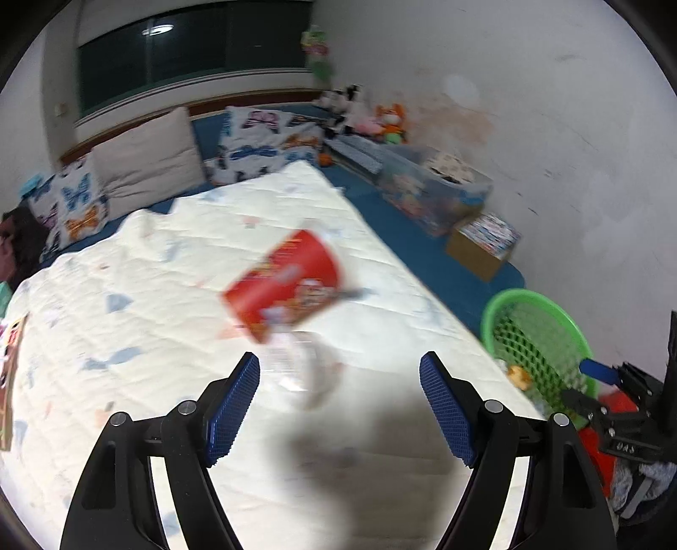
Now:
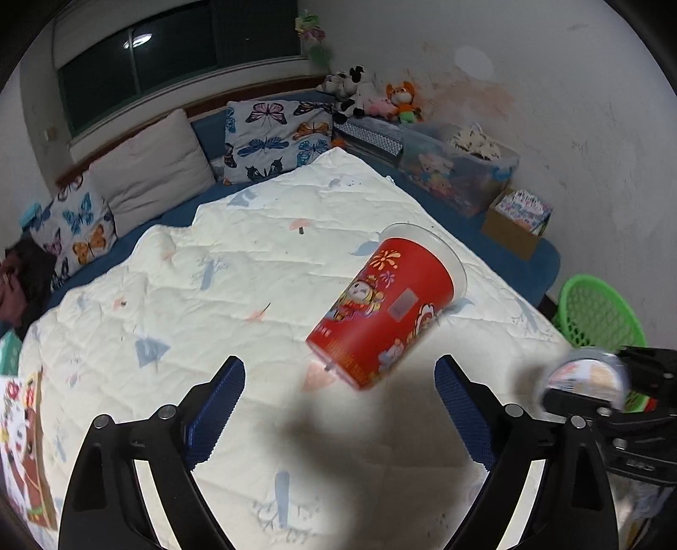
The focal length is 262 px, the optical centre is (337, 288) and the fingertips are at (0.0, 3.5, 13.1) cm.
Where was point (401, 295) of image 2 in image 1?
[291, 268]
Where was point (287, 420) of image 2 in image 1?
[201, 359]
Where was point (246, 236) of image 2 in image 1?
[207, 226]
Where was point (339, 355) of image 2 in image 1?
[238, 308]
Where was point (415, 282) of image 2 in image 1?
[305, 261]
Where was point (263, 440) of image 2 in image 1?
[178, 371]
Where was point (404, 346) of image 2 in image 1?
[290, 309]
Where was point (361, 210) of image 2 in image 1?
[304, 214]
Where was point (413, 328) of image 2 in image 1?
[295, 295]
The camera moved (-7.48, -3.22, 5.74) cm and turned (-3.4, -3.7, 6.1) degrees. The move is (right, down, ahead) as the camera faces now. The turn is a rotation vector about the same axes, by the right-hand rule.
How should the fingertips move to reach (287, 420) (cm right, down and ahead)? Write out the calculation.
In image 1: (201, 359)
Lens distortion: noticeable, but triangulation still works here
With the camera's turn undone = (201, 359) rotated by (3.4, 3.7, -6.1) degrees = (231, 353)
Disparity in y = 353 - 420 = -67 px
Pixels from centre = 353 - 288 = 65 px
Depth = (focal length * move down - pixels from centre * move ahead) / disparity = (262 * (-3.22) - 65 * 5.74) / (-67) = (-843.64 - 373.1) / (-67) = -1216.74 / (-67) = 18.2 cm
Right of the camera ~ -4.0 cm
Down from the camera ~ 10.3 cm
Offset = (right, down, depth) - fingertips = (-4.0, 10.3, 18.2) - (0.0, 3.5, 13.1) = (-4.0, 6.8, 5.1) cm
Between the fingers? no
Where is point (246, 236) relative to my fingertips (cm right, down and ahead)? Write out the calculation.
In image 1: (207, 226)
Lens distortion: too large to triangulate
Depth by eye ~ 32.6 cm
Right of the camera ~ -12.2 cm
Down from the camera ~ -6.8 cm
Offset = (right, down, depth) - fingertips = (-12.2, -6.8, 32.6) - (0.0, 3.5, 13.1) = (-12.2, -10.3, 19.5) cm
Between the fingers? no
